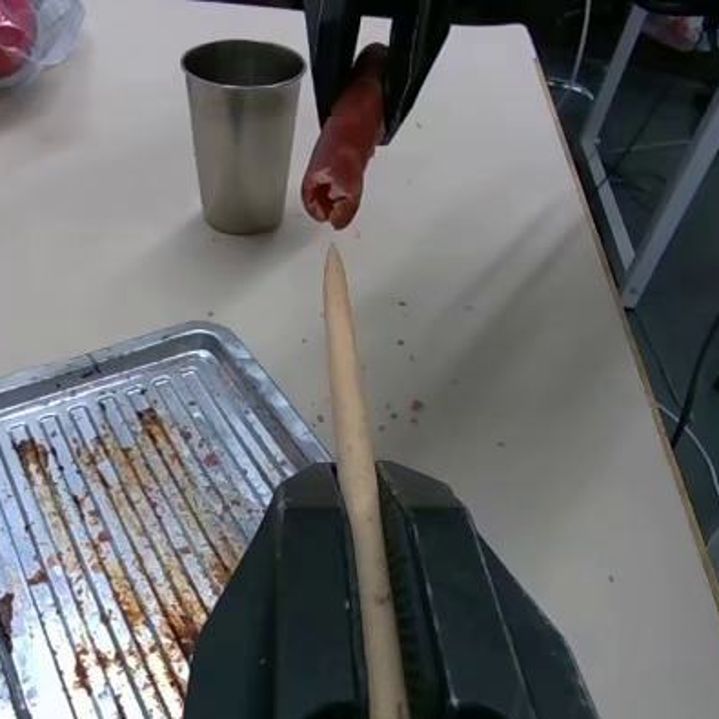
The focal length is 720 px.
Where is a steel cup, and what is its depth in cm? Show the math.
Pixel: (244, 133)
Edges: (238, 39), (267, 232)
Size in pixels = sqrt((267 - 238)**2 + (232 - 39)**2) = 195 px
Real size ~ 9.9 cm
Depth = focal length * real size / size in pixels = 720 * 9.9 / 195 = 36.6 cm
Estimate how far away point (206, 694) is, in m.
0.061
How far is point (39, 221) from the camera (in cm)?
39.5
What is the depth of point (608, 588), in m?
0.250
